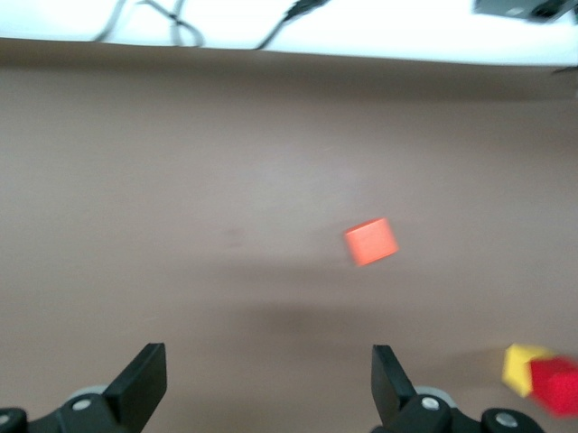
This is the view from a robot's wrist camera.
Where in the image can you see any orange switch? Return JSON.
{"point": null}
